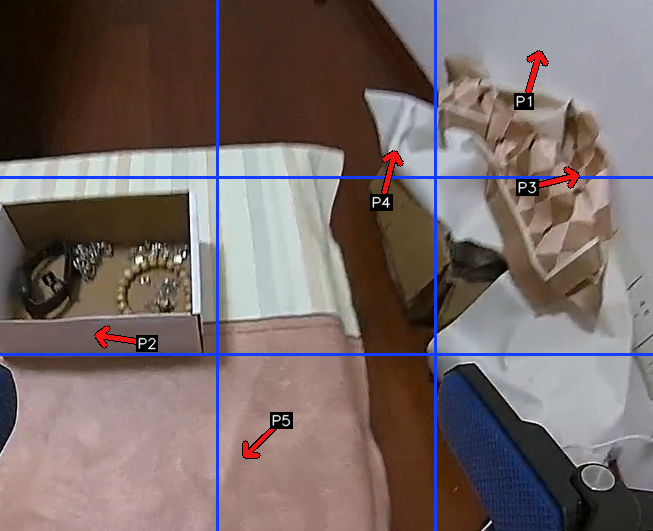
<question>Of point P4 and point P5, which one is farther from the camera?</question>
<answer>Looks like point P4.</answer>
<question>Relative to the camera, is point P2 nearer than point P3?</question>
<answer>Yep</answer>
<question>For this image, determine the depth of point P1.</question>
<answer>That's 860 mm.</answer>
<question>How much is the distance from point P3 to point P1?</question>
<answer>About 266 mm, straight-line.</answer>
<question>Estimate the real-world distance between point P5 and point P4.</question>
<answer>Around 681 mm.</answer>
